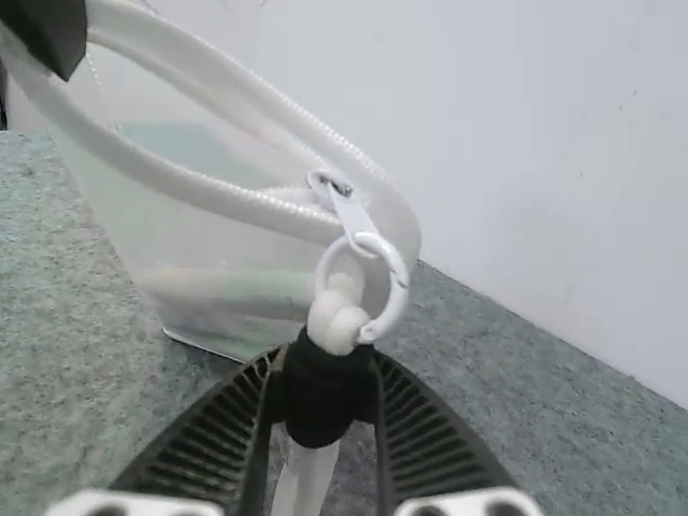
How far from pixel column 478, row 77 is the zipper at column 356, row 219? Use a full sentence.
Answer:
The distance of the zipper at column 356, row 219 from pixel column 478, row 77 is about 13 inches.
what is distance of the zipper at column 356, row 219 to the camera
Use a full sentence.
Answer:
The zipper at column 356, row 219 has a depth from the camera of 5 inches.
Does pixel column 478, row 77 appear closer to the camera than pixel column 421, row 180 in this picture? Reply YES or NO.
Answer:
YES
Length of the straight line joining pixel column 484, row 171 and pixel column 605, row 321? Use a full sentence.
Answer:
The estimated distance from pixel column 605, row 321 to pixel column 484, row 171 is 6 inches.
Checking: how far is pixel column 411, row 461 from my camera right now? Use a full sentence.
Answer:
As far as I can tell, pixel column 411, row 461 is 3 inches from the camera.
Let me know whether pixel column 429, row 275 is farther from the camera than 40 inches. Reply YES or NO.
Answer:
NO
